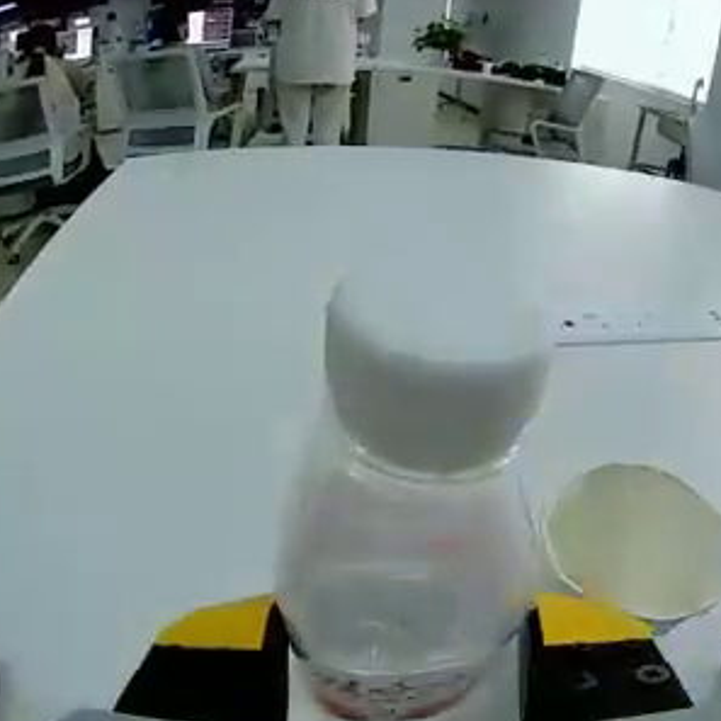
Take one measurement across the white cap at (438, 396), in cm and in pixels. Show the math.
Actual size ≈ 2.7 cm
Edges: (438, 270), (438, 472)
Apparent size = 472 - 270 = 202 px
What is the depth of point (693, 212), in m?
0.79
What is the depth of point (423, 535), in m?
0.07
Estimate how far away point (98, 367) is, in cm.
31.5
